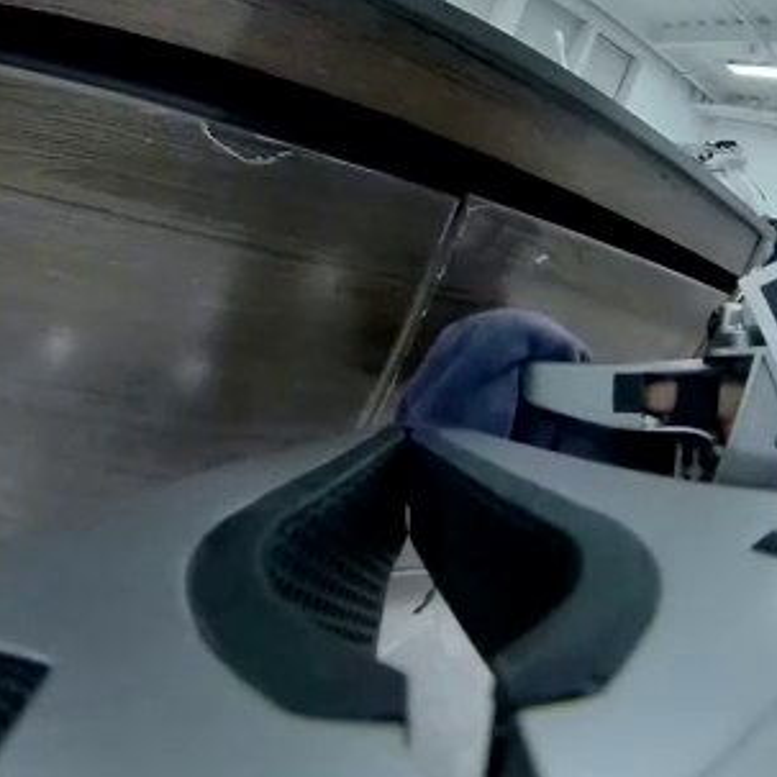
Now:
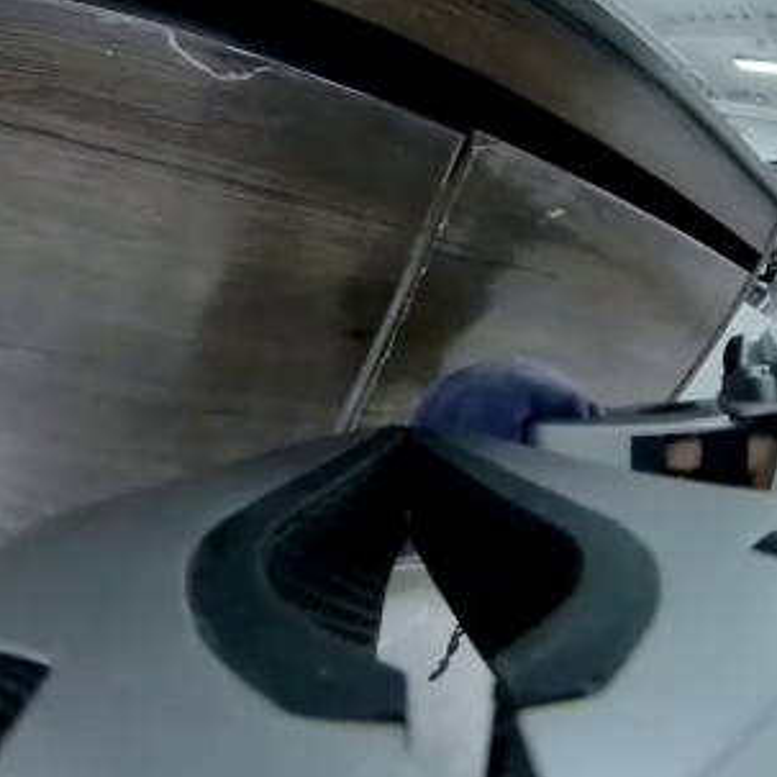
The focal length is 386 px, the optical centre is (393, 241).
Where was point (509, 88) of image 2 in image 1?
[497, 158]
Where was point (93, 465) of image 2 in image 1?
[130, 488]
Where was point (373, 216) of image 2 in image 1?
[380, 270]
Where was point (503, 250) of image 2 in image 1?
[498, 292]
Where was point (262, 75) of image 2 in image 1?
[285, 158]
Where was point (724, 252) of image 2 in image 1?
[703, 279]
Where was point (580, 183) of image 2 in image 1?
[565, 232]
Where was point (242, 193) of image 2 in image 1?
[269, 257]
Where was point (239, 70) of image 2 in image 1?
[265, 155]
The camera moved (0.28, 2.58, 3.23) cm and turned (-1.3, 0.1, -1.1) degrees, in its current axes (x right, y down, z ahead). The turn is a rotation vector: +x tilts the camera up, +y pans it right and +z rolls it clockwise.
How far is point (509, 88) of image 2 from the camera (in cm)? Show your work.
Same point in image 1: (497, 158)
Lens distortion: too large to triangulate
Depth by eye ≈ 18.6 cm
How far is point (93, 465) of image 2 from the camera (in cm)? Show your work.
Same point in image 1: (130, 488)
Lens distortion: too large to triangulate
Depth by eye ≈ 21.9 cm
